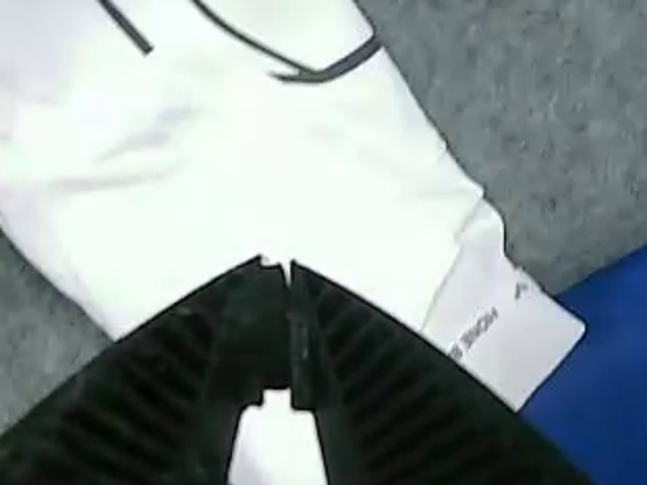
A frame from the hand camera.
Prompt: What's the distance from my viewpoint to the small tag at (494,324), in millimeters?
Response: 276

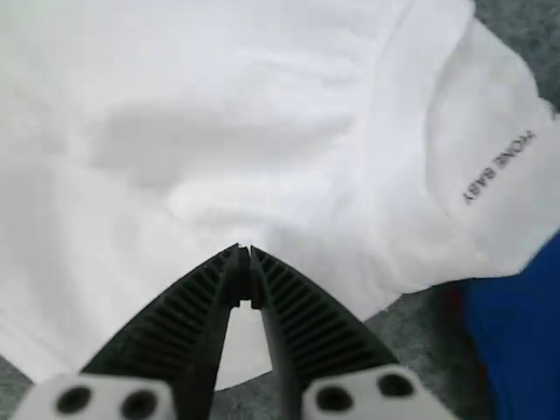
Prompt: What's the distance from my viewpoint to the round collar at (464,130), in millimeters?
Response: 133

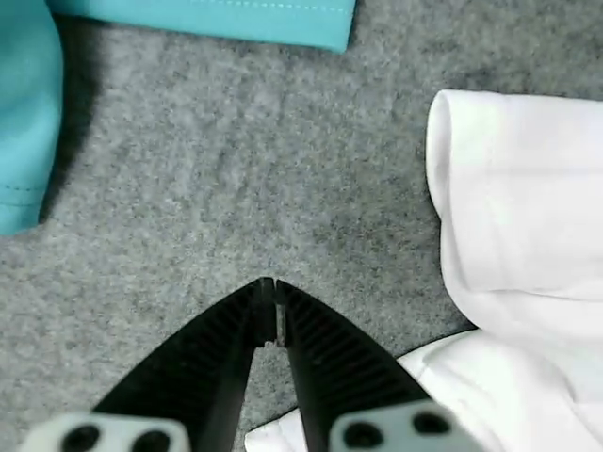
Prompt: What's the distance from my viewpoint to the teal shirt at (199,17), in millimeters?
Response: 135

